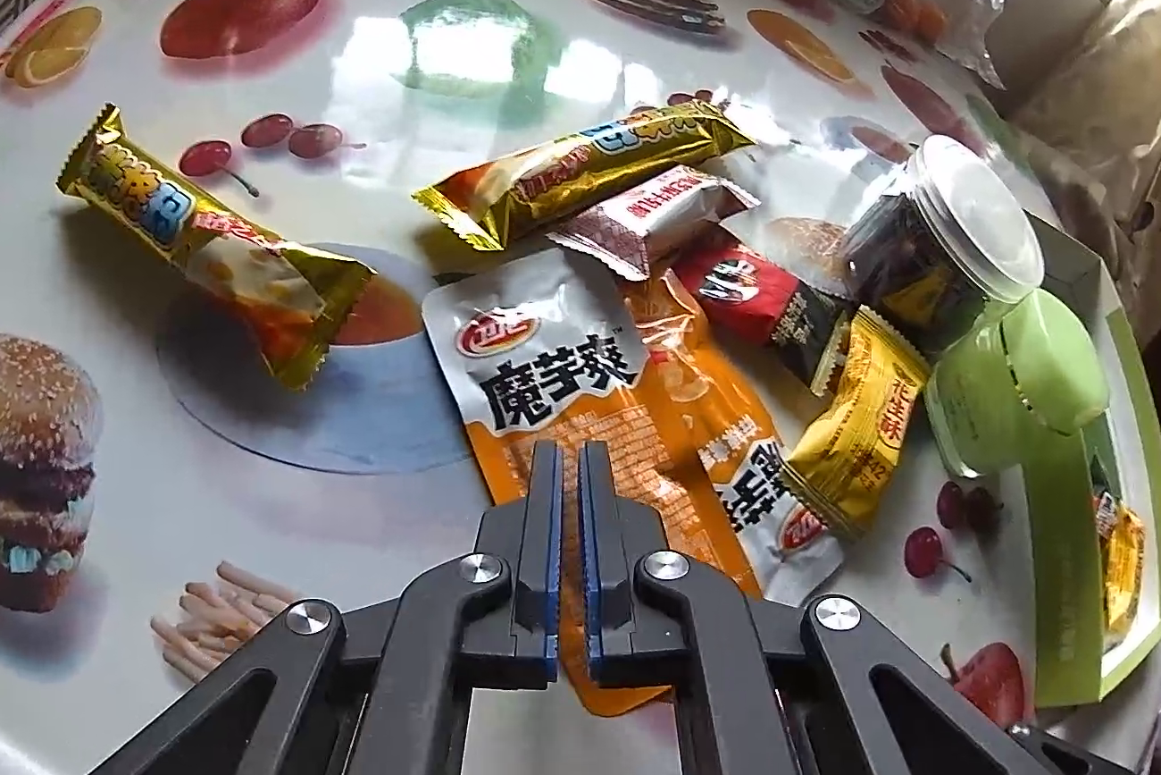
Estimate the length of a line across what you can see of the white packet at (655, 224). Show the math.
True size ~ 2.5 cm
Edges: (634, 187), (673, 256)
Size in pixels = sqrt((673 - 634)**2 + (256 - 187)**2) = 79 px
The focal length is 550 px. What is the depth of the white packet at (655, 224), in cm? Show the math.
Distance = focal length * true size / size in pixels = 550 * 2.5 / 79 = 17.4 cm
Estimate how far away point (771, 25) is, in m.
0.30
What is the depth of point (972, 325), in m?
0.16
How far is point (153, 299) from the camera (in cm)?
13.0
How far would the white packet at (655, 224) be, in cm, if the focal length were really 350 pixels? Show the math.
Distance = focal length * true size / size in pixels = 350 * 2.5 / 79 = 11.1 cm
